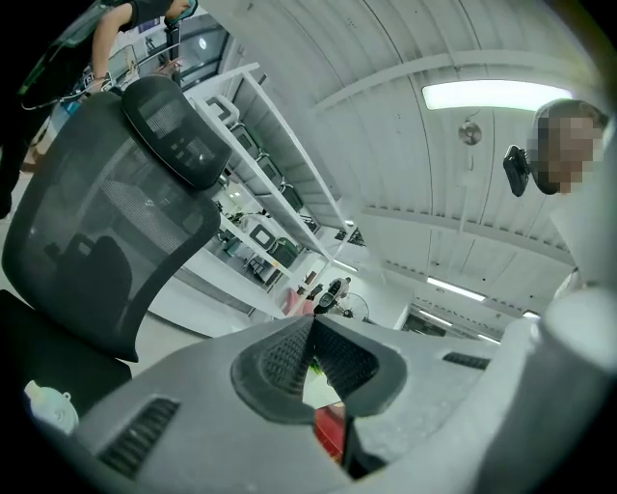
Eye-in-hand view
Q1. Find the depth of the spot at pixel (292, 267). Give it in feet. A rough figure will do. Digits only.
A1. 7

Q2. Find the depth of the spot at pixel (426, 303). Give it in feet. A rough figure will do. Digits only.
A2. 13

Q3. Find the depth of the spot at pixel (428, 263). Give it in feet. A rough figure will do. Digits only.
A3. 9

Q4. Find the depth of the spot at pixel (377, 161). Give it in feet. A rough figure will do. Digits only.
A4. 6

Q5. Find the depth of the spot at pixel (194, 268). Give it in feet. A rough figure will do. Digits only.
A5. 3

Q6. Find the depth of the spot at pixel (284, 294). Give it in feet. A rough figure will do. Digits only.
A6. 6

Q7. Is the spot at pixel (386, 236) more distant from the camera than 20 ft? Yes or no?
A7. no

